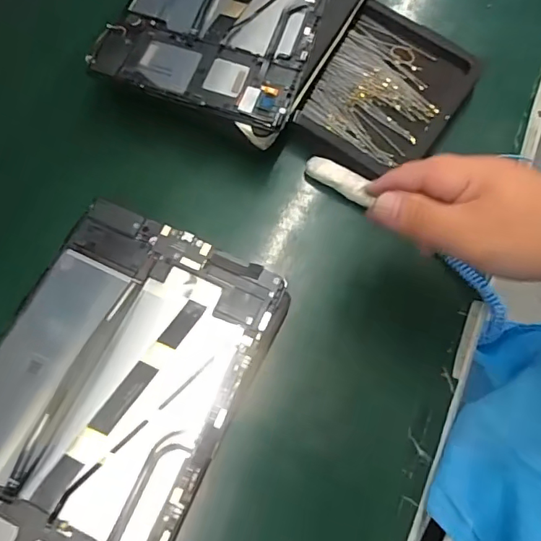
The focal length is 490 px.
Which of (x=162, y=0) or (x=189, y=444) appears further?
(x=162, y=0)

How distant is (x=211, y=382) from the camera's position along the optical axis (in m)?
0.304

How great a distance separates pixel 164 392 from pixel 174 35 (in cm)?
26.0

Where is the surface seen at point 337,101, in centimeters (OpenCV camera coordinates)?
(5.4, -13.8, 38.7)

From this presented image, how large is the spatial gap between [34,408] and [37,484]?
0.041 m

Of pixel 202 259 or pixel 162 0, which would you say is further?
pixel 162 0

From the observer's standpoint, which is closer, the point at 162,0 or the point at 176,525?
the point at 176,525

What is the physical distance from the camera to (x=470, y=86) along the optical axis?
0.401 metres

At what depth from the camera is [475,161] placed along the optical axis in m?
0.257

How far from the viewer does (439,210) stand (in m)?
0.253

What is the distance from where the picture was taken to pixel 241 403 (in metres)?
0.307

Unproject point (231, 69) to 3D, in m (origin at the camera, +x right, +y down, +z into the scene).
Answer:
(-0.029, -0.150, 0.351)

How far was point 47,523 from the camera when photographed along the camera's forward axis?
272mm

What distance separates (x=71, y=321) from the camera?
1.026ft

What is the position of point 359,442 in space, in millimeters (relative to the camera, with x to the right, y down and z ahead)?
(56, 106, 316)

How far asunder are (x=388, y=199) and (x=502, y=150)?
20.1cm

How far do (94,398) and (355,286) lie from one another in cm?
18.8

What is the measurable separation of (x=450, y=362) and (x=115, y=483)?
0.739ft

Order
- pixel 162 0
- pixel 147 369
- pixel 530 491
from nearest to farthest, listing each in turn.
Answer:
1. pixel 530 491
2. pixel 147 369
3. pixel 162 0

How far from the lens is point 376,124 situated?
0.385 metres

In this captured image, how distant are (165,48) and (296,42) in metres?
0.100

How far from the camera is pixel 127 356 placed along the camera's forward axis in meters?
0.305

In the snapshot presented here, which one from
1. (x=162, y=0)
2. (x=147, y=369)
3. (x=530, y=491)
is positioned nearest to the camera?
(x=530, y=491)
